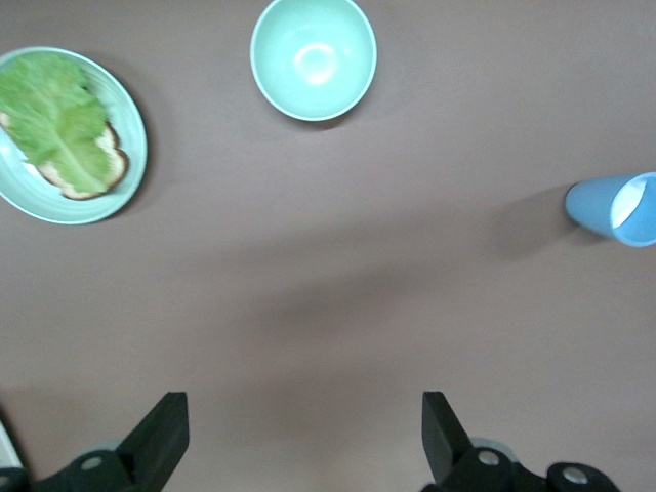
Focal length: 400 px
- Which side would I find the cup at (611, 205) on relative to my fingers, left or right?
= right
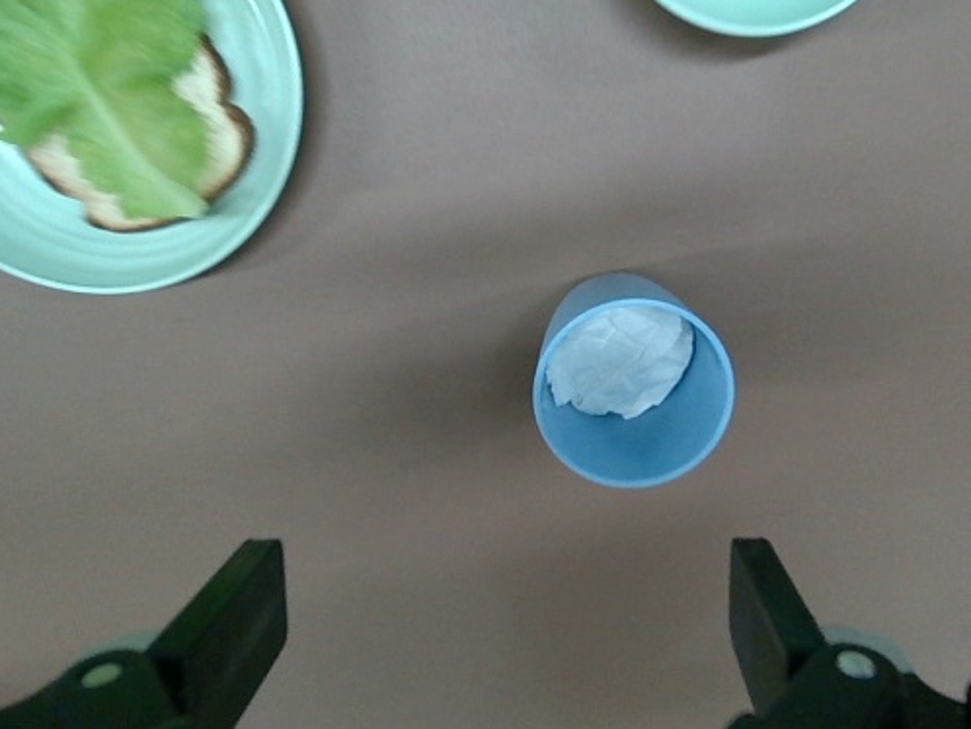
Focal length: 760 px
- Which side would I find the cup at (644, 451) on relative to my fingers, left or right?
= right
